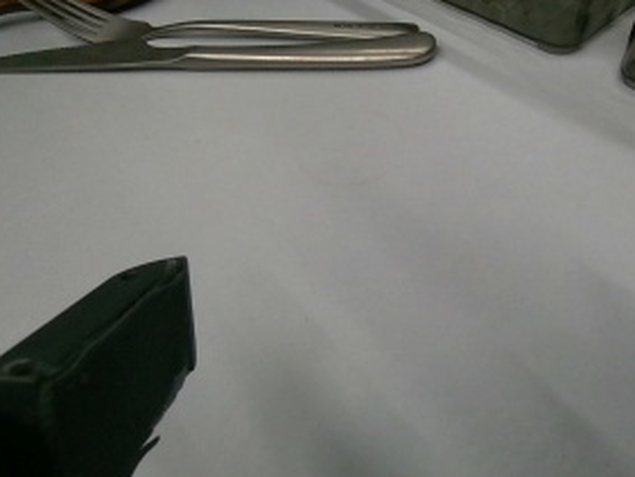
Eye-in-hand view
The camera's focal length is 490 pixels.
[request] how far the point at (593, 84) from the table at (373, 193)
1: 91 cm
2: 43 cm
3: 20 cm
4: 10 cm
[reply] 4
[request] Can you see whether the point at (633, 258) or the table at (373, 193) is farther from the camera?
1: the point at (633, 258)
2: the table at (373, 193)
[reply] 2
[request] Work out how far the point at (566, 84) is from the camera's viewpoint.
1: 35 cm
2: 18 cm
3: 4 cm
4: 9 cm
[reply] 2
[request] Tell me how far into the scene the point at (593, 84) sits, measured from the camera.
1: 32 cm
2: 17 cm
[reply] 2
[request] Check: the point at (315, 139) nearer than 10 cm to camera?
1: No
2: Yes
[reply] 1
